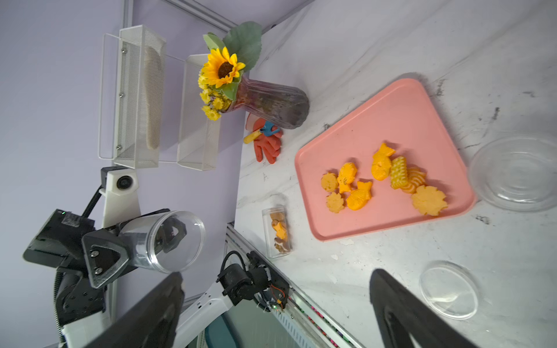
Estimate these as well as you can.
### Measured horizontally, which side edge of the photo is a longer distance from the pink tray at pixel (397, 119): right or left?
left

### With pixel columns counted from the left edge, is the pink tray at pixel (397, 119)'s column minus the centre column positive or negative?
positive

